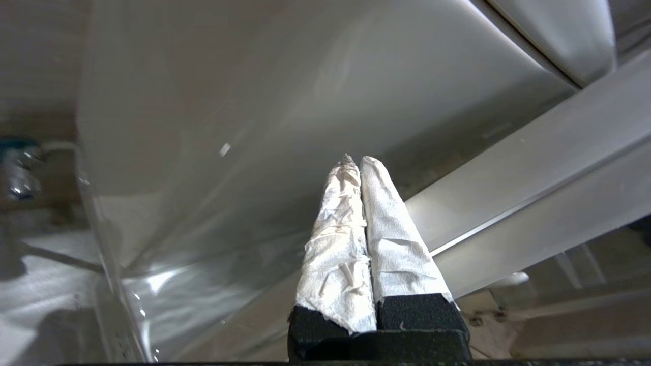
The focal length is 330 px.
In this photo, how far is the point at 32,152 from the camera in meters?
0.433

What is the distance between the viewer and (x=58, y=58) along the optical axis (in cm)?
34.4

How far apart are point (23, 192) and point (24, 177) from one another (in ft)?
0.065

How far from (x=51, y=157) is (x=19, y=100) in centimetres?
12.6

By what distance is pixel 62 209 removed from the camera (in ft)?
2.047

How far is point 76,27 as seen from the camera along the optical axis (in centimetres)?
32.2

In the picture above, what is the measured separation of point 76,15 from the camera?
0.311 m

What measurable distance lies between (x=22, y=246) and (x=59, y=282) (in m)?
0.087

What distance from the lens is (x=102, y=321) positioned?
0.571 meters

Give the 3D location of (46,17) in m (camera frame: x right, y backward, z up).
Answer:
(-0.259, -0.301, 0.161)

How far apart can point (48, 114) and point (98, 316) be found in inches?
14.61

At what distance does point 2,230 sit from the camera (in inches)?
22.10

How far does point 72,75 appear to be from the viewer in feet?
1.213

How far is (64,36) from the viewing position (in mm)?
325

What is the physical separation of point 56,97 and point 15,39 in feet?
0.293

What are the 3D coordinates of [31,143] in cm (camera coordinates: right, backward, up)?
(-39.4, -43.5, 6.3)

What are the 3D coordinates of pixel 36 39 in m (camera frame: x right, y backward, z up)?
(-0.282, -0.316, 0.147)

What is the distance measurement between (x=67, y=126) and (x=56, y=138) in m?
0.029
